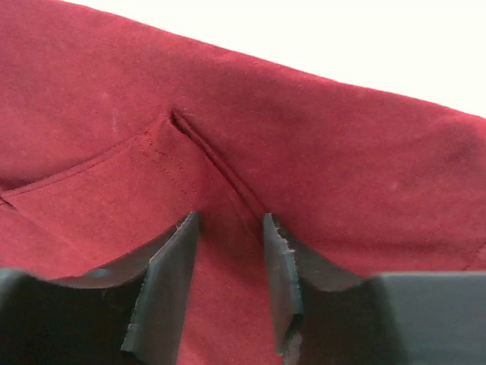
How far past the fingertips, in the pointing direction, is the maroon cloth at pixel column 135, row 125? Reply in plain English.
The gripper's remaining advance to be level with the maroon cloth at pixel column 135, row 125 is 3.5 cm.

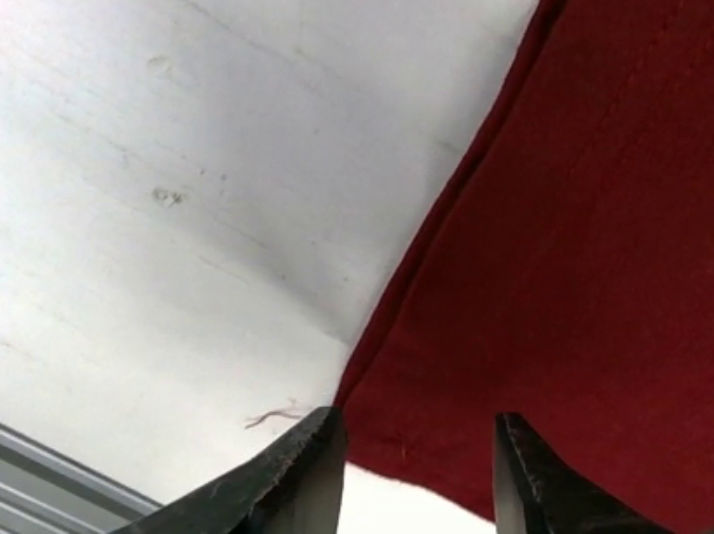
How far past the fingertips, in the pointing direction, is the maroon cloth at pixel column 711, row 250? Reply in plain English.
The gripper's remaining advance to be level with the maroon cloth at pixel column 711, row 250 is 1.0 cm.

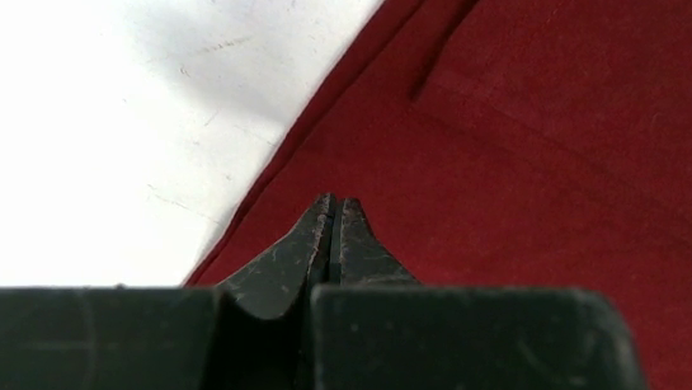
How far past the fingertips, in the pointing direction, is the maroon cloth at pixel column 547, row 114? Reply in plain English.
The gripper's remaining advance to be level with the maroon cloth at pixel column 547, row 114 is 2.7 cm.

